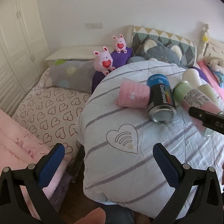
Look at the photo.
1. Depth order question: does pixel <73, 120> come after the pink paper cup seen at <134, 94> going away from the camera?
yes
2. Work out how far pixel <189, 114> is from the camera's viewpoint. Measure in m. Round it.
0.16 metres
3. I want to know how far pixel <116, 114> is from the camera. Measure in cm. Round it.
24 centimetres
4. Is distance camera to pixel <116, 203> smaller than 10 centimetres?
no
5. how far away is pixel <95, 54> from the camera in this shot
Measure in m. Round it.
0.51 metres
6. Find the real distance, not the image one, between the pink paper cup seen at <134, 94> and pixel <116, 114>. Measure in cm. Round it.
6 centimetres
